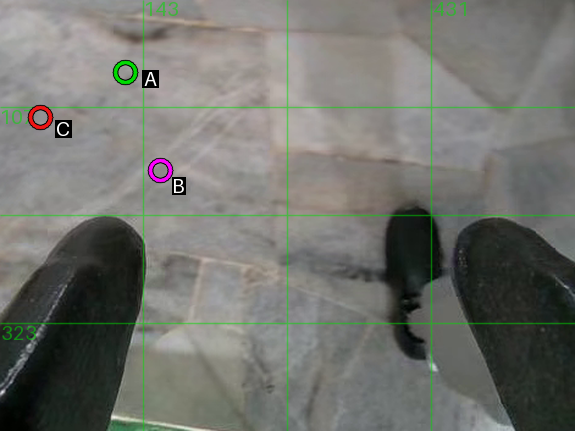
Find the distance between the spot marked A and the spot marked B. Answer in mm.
150
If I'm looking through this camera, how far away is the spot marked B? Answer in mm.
703
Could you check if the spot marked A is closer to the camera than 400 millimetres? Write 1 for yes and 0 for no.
0
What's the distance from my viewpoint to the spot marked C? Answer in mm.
724
